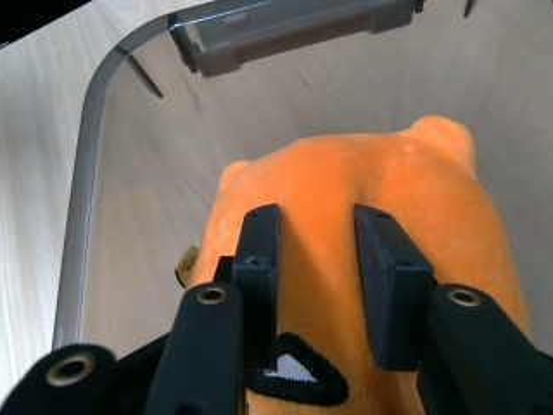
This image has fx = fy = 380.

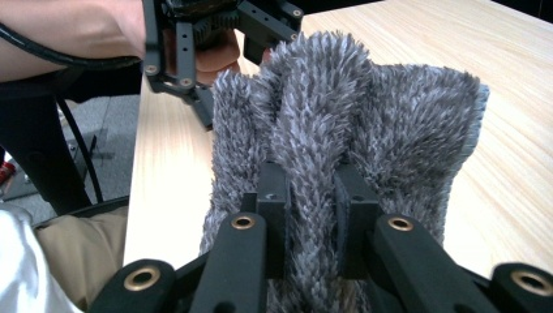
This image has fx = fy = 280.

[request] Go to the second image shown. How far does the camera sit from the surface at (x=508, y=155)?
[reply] The depth of the surface at (x=508, y=155) is 25.4 centimetres.
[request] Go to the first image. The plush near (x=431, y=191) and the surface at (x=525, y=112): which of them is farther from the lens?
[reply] Of the plush near (x=431, y=191) and the surface at (x=525, y=112), the one with the larger depth is the surface at (x=525, y=112).
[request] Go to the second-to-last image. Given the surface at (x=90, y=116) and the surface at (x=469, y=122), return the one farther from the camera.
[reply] Between the surface at (x=469, y=122) and the surface at (x=90, y=116), the one that lies farther from the camera is the surface at (x=469, y=122).
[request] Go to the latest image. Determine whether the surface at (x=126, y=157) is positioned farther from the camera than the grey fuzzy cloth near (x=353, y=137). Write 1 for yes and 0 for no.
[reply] 1
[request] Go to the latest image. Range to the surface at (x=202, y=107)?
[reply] The distance between the camera and the surface at (x=202, y=107) comes out to 17.3 centimetres.
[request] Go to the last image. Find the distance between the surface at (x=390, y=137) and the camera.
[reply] The depth of the surface at (x=390, y=137) is 9.2 centimetres.
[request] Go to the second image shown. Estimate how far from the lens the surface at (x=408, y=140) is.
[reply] The estimated depth of the surface at (x=408, y=140) from the camera is 9.1 centimetres.
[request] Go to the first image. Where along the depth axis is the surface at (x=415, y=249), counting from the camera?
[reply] The surface at (x=415, y=249) lies at roughly 7.9 centimetres from the camera.
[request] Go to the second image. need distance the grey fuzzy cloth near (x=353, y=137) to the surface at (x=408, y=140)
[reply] The distance of the grey fuzzy cloth near (x=353, y=137) from the surface at (x=408, y=140) is about 1.7 centimetres.
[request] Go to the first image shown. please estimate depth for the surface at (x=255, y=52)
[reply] The z-distance from the camera to the surface at (x=255, y=52) is 15.8 centimetres.
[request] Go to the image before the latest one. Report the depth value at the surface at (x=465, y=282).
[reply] Relative to the camera, the surface at (x=465, y=282) sits at a depth of 9.5 centimetres.
